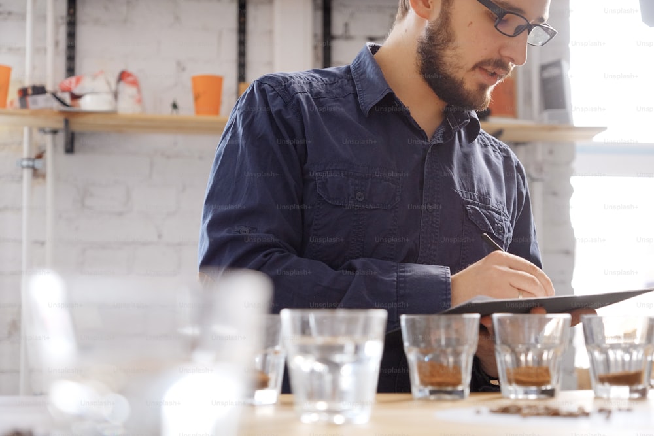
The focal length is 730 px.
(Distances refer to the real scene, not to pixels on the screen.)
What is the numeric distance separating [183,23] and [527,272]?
2175 mm

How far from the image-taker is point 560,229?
3.07 metres

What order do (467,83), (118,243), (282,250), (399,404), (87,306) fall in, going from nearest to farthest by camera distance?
(87,306), (399,404), (282,250), (467,83), (118,243)

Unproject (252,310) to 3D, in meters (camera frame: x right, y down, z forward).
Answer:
(-0.04, 0.05, 0.37)

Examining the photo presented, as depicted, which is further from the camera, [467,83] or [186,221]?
[186,221]

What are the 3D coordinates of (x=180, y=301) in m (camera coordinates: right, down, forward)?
(-0.06, 0.04, 0.32)

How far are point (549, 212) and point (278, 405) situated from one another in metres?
2.53

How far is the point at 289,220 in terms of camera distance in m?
1.33

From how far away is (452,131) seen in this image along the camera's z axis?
154 cm

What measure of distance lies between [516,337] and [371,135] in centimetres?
71

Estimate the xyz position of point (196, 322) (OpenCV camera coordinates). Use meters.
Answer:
(-0.06, 0.05, 0.33)

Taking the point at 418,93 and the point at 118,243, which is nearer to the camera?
the point at 418,93

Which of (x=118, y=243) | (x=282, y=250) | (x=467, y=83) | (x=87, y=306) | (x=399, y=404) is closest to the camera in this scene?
(x=87, y=306)

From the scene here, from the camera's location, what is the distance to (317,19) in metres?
3.06

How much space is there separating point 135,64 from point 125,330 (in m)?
2.74

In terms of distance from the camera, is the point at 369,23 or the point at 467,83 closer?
the point at 467,83

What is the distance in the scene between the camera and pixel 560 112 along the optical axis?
2875mm

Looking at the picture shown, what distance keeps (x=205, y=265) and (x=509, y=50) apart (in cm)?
77

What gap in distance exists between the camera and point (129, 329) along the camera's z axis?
31 cm

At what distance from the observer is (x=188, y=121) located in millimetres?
2686

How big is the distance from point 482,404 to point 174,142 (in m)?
2.35

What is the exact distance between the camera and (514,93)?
10.0 ft

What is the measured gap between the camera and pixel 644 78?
10.7ft
